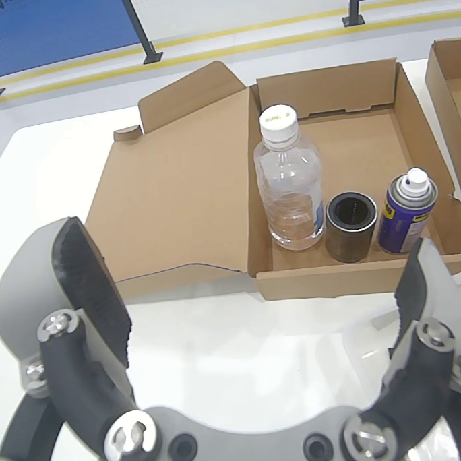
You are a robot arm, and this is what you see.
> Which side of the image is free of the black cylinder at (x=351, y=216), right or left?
Left.
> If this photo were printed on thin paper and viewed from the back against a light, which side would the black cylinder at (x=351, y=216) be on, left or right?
Left.
